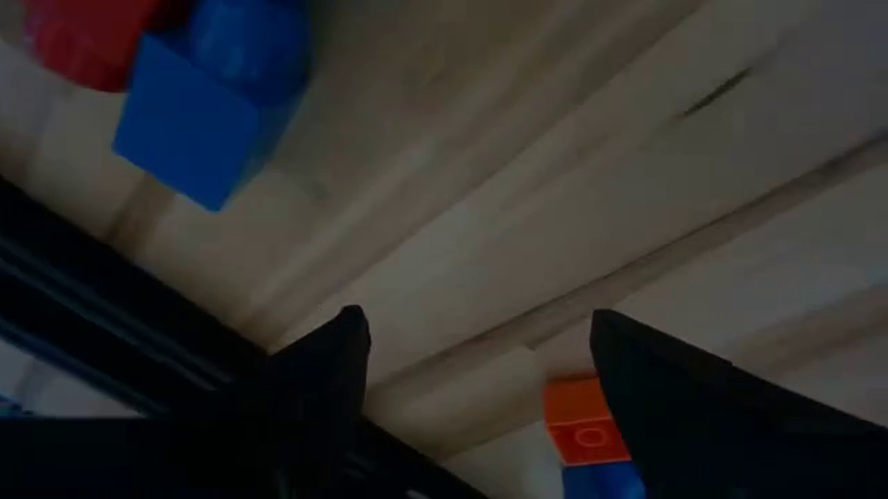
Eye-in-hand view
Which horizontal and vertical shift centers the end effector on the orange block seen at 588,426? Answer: 4.6 cm right and 7.1 cm down
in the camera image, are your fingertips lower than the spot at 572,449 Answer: No
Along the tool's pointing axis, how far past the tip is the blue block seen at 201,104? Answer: 1.8 cm
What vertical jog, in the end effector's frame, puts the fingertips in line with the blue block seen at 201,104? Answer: 5.2 cm up
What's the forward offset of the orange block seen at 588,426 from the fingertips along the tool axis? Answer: 4.8 cm
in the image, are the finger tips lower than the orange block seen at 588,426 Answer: No
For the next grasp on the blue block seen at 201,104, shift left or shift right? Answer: Left
